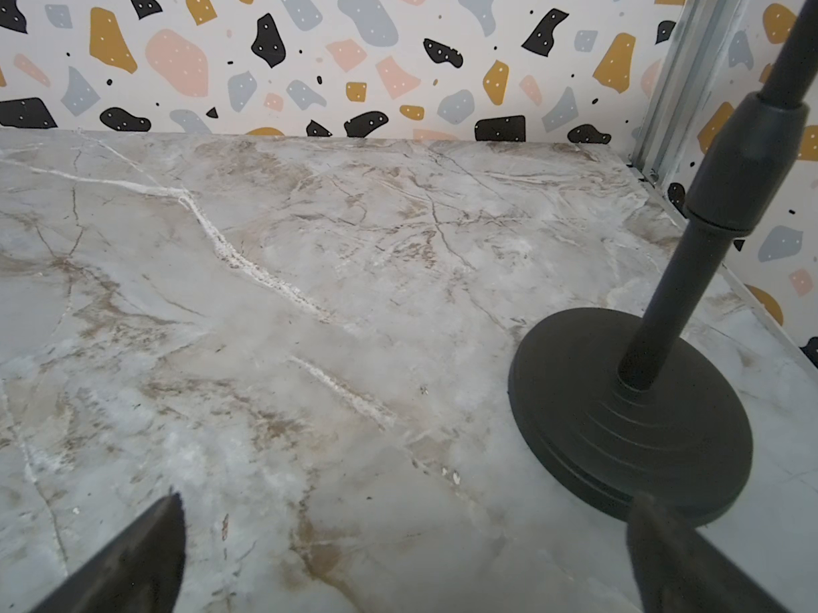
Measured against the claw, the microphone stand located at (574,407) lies right.
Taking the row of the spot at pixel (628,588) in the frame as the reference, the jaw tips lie above it.
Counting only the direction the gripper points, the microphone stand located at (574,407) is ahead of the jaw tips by 10 centimetres.
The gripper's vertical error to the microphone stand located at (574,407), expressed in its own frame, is 7 centimetres down.
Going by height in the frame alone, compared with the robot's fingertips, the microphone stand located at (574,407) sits higher.
